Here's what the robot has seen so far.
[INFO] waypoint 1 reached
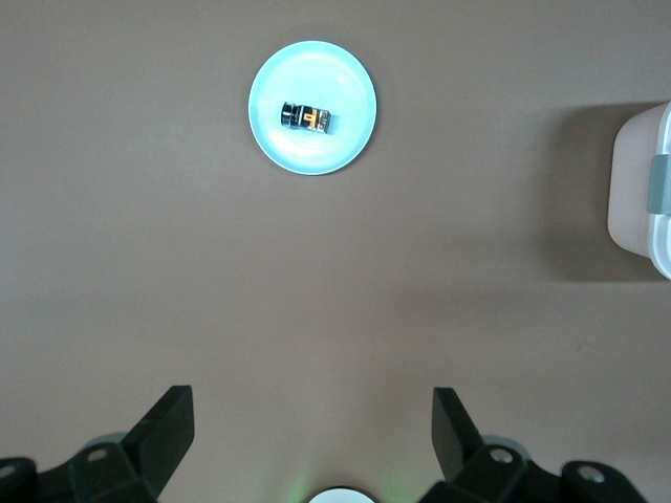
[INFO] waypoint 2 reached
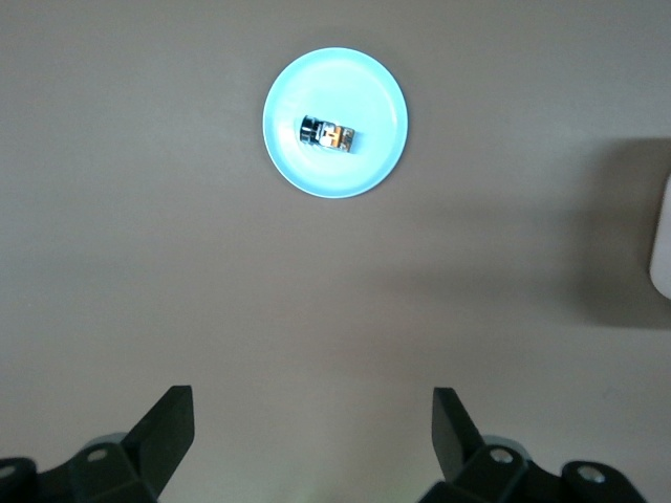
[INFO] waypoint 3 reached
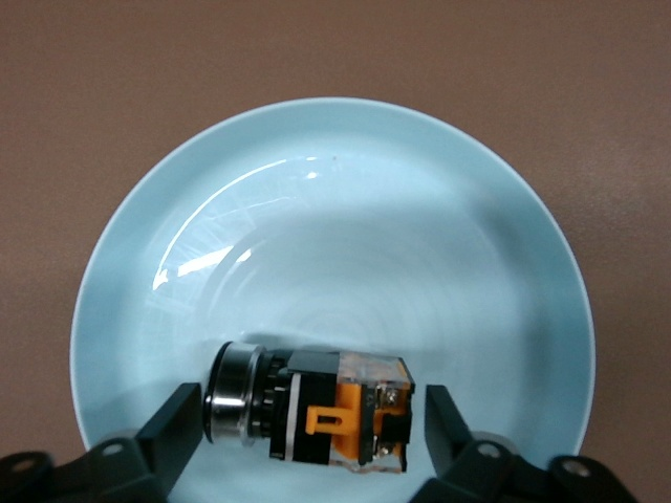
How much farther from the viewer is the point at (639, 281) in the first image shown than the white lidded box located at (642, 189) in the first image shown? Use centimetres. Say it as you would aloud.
twelve centimetres
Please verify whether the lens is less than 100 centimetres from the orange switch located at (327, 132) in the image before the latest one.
yes
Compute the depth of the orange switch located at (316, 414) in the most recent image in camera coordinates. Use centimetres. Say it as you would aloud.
thirteen centimetres
